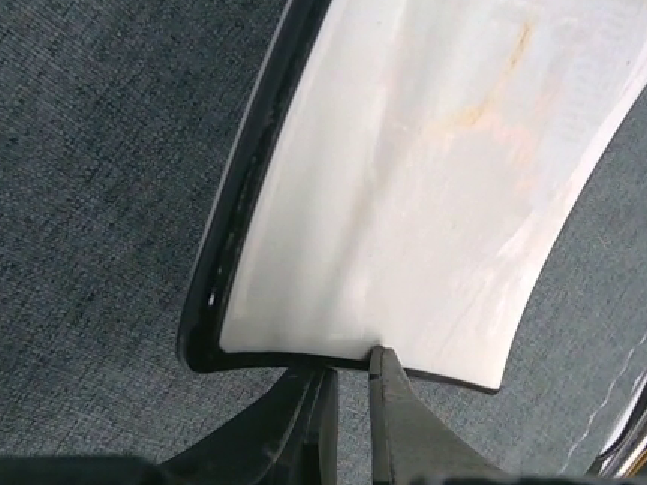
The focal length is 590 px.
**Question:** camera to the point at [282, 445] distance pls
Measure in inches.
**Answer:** around 3.2 in

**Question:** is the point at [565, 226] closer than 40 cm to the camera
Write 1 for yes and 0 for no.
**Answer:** 1

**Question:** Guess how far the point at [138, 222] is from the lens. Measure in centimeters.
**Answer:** around 15.5 cm

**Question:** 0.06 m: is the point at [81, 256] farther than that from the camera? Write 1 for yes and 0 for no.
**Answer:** 1

